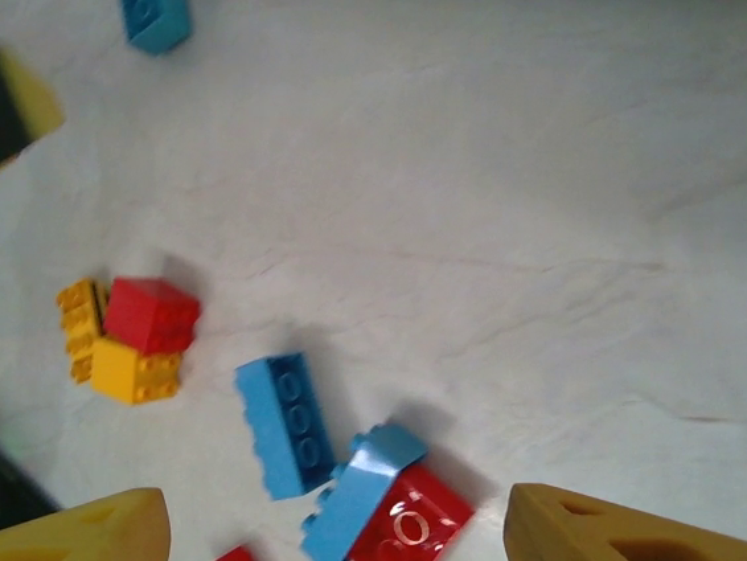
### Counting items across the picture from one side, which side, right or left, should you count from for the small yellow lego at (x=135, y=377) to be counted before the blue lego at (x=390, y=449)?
left

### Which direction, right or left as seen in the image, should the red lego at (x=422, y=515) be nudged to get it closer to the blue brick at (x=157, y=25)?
left

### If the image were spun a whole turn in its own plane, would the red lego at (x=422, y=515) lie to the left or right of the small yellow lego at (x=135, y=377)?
right

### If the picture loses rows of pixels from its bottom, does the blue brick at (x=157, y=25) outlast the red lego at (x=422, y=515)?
yes

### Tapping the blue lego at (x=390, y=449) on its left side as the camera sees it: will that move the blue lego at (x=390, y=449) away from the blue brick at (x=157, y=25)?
yes

